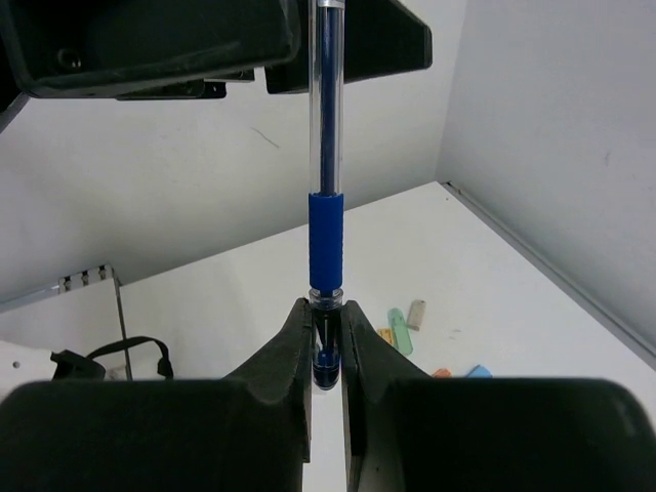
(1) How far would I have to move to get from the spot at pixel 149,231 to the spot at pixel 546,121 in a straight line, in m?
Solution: 0.763
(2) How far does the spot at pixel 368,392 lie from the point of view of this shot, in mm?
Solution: 70
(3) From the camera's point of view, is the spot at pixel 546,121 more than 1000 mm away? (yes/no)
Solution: No.
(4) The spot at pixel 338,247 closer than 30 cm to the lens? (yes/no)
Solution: Yes.
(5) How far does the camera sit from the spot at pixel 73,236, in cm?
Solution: 71.9
